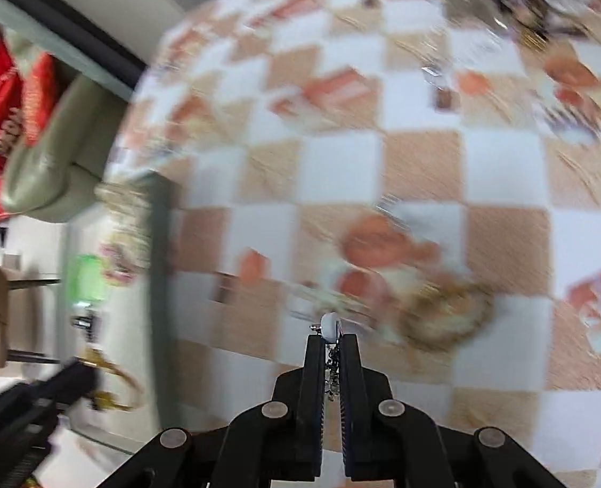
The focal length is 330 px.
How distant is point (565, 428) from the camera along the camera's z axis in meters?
0.140

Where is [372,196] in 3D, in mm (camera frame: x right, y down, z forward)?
(54, -37, 244)

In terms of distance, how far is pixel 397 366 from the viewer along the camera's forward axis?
205mm

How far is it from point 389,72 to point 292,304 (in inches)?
8.77

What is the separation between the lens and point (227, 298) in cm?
27.8

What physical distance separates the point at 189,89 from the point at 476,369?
1.451 ft

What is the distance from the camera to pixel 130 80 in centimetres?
91.3

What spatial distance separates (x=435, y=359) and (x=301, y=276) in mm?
116

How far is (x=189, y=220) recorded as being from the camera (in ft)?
1.056

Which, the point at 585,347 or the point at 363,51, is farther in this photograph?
the point at 363,51

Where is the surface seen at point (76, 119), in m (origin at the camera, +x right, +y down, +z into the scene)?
(-0.729, -0.408, 0.822)

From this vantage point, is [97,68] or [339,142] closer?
[339,142]

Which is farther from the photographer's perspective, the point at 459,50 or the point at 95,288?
the point at 95,288

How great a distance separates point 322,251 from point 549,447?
22.7 centimetres

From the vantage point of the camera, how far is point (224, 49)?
0.380 meters

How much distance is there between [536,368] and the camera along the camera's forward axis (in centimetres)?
16.3

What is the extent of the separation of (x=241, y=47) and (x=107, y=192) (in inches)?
9.51

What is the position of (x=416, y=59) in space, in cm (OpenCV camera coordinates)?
(10.4, -17.4, 25.7)

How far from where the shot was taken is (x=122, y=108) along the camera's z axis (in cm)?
104.6

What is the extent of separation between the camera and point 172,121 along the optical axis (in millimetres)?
383

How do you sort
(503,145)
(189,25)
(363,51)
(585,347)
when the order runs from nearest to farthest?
(585,347)
(503,145)
(363,51)
(189,25)

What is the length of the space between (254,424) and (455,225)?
7.68 inches

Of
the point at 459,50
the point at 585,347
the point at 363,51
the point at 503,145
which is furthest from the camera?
the point at 363,51
